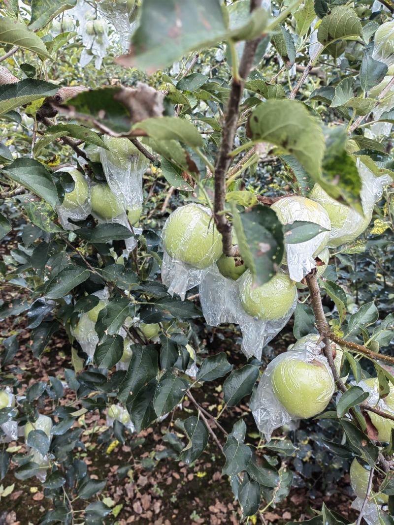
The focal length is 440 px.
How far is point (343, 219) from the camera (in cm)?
62.5
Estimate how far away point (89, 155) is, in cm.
75.8
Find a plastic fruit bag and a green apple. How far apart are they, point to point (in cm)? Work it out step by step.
Plastic fruit bag: pixel (292, 389), depth ~ 65.8 cm
Green apple: pixel (192, 236), depth ~ 56.7 cm
Offset across the image ~ 26.5 cm
Depth offset = 65.8 - 56.7 = 9.1 cm
Total distance = sqrt(offset across the image**2 + depth offset**2) = sqrt(26.5**2 + 9.1**2) = 28.0 cm
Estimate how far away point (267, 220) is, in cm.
38.9
